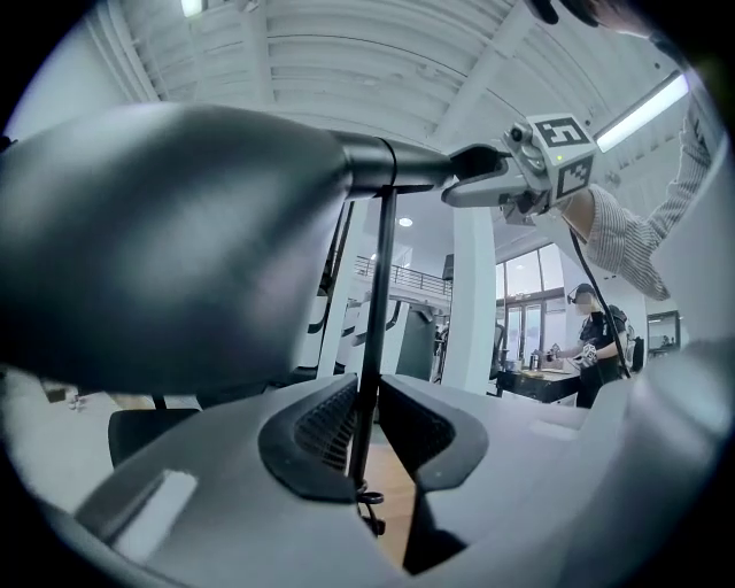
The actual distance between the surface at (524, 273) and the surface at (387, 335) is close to 7.7 m.
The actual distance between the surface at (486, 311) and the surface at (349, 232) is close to 1.1 m.
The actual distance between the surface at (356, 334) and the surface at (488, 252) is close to 1.2 m.
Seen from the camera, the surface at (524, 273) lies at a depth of 5.8 m.
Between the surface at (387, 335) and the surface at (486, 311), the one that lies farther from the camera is the surface at (387, 335).
